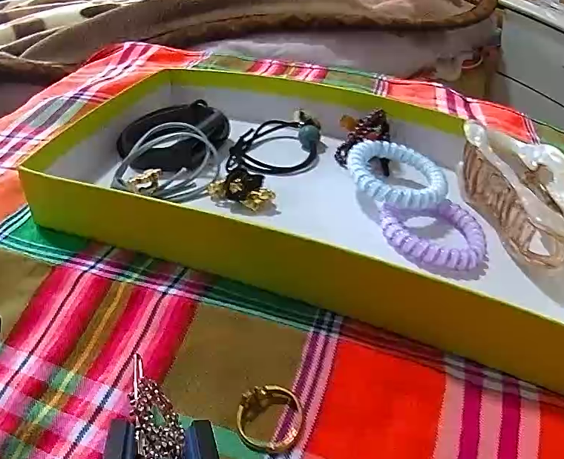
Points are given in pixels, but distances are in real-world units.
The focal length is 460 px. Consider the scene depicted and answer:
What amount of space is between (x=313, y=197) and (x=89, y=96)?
204 millimetres

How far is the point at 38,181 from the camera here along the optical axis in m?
0.181

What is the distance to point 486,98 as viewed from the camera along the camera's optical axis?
871mm

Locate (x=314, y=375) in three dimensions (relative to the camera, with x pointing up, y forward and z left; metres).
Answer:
(-0.047, 0.146, -0.012)

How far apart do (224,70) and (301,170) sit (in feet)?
0.565

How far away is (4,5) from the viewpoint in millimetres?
1112

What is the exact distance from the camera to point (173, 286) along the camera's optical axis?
172mm

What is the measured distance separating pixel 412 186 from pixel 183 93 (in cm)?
16.1

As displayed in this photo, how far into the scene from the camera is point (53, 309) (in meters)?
0.158

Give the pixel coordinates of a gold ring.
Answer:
(269, 416)

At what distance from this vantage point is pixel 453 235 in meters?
0.214

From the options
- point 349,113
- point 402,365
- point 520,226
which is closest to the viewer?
point 402,365

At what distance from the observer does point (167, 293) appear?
169 mm

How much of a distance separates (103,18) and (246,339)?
514mm

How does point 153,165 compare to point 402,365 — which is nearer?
point 402,365

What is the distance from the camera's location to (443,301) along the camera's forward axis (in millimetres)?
146

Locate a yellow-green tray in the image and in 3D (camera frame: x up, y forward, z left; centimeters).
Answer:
(307, 267), at (-1.3, 15.9, -0.9)

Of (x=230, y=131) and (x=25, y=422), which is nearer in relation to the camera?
(x=25, y=422)

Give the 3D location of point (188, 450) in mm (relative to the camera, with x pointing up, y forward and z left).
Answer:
(-52, 98, 21)
